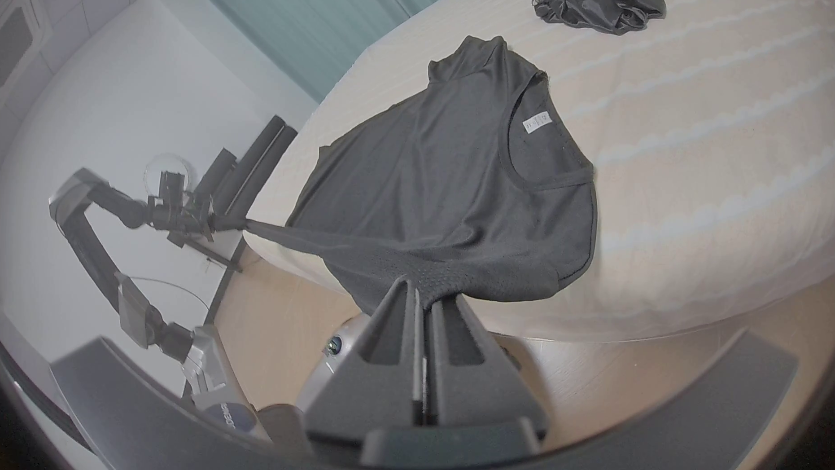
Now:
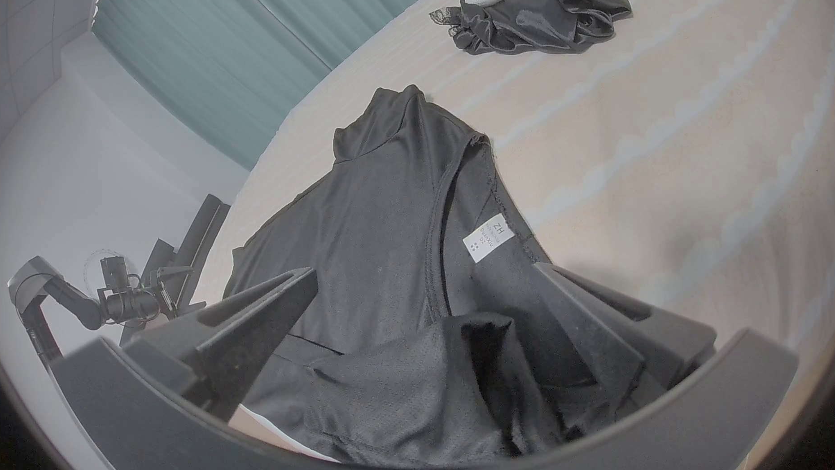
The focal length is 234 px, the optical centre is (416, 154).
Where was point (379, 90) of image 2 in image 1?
[468, 37]
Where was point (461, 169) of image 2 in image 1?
[527, 89]
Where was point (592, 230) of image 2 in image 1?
[593, 123]
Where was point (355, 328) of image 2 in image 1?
[445, 170]
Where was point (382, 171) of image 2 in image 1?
[470, 89]
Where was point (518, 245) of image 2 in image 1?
[553, 125]
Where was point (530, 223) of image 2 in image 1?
[561, 117]
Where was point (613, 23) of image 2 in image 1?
[647, 19]
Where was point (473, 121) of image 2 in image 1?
[539, 65]
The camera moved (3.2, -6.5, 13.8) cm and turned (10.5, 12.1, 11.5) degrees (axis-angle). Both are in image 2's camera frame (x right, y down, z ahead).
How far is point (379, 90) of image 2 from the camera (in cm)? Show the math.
Match in image 1: (468, 37)
Lens distortion: too large to triangulate
Depth by eye ≈ 42.1 cm
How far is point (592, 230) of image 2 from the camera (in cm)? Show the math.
Match in image 1: (593, 123)
Lens distortion: too large to triangulate
Depth by eye ≈ 11.0 cm
